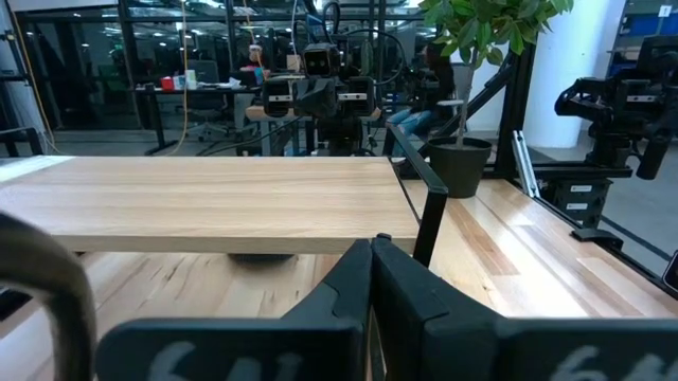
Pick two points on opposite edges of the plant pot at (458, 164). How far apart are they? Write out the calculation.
Actual size ≈ 9.2 cm
Edges: (460, 149), (460, 197)
Size in the image = 197 - 149 = 48 px
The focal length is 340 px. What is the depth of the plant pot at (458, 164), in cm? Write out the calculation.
Distance = focal length · actual size / size in the image = 340 · 9.2 / 48 = 65.2 cm
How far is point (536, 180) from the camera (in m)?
0.68
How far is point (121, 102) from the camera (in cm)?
340.4
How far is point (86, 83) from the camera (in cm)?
333.9
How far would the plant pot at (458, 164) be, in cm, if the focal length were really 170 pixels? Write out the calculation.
Distance = focal length · actual size / size in the image = 170 · 9.2 / 48 = 32.6 cm
